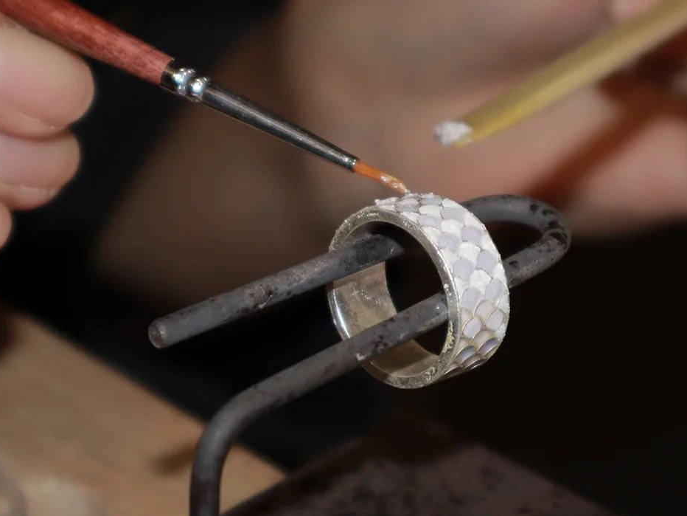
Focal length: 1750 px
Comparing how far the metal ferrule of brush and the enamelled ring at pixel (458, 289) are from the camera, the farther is the metal ferrule of brush.
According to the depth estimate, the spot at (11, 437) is 0.226 meters from the camera.
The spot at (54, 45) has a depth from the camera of 0.218 meters.
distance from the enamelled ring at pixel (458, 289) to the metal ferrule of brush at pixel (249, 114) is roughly 0.041 meters
